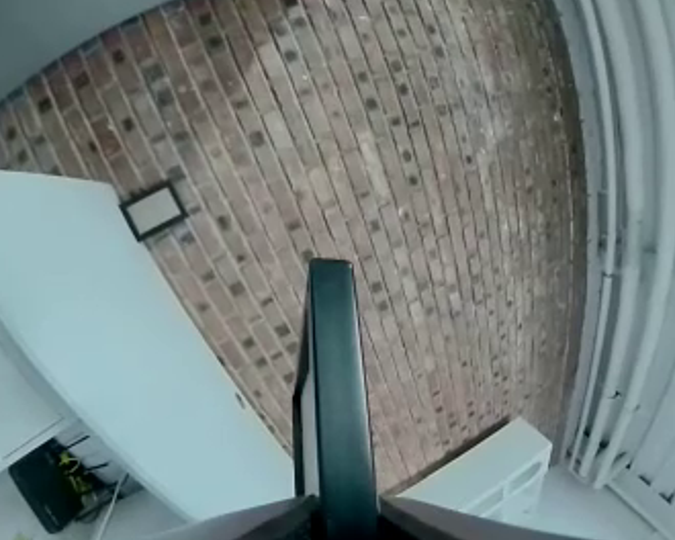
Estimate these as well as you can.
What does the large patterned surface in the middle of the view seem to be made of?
It seems to be made of brick, or something made to look like brick.

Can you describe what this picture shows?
A tilted wide-angle view shows a large brick-patterned surface with a dark upright gripper part in front, pale furniture-like pieces around it, a small dark-framed rectangle, white pipe-like bars on the right and a black device with cables at lower left.

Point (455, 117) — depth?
The image puts point (455, 117) at a depth of 1025mm.

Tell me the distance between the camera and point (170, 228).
Looking through the camera, point (170, 228) is about 823mm away.

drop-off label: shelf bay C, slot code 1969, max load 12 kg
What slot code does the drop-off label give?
Slot code 1969

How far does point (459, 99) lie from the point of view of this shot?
The range from the camera to point (459, 99) is 1016mm.

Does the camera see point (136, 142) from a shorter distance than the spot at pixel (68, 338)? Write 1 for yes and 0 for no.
0

